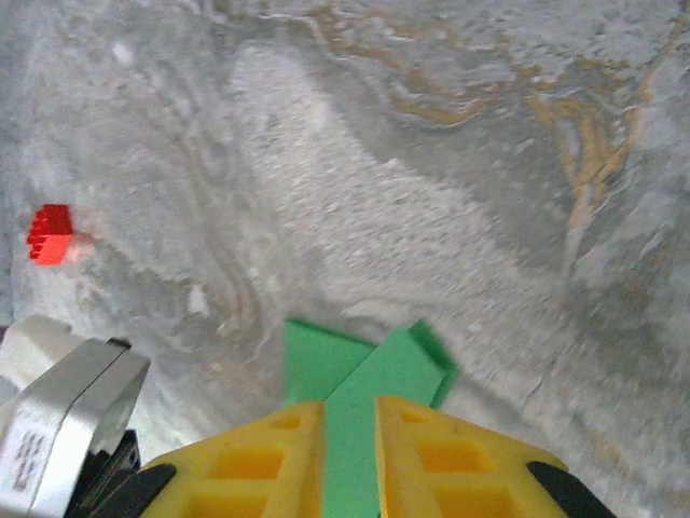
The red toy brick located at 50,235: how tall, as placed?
It stands 0.023 m high.
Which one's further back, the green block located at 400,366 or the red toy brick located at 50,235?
The red toy brick, it's more distant.
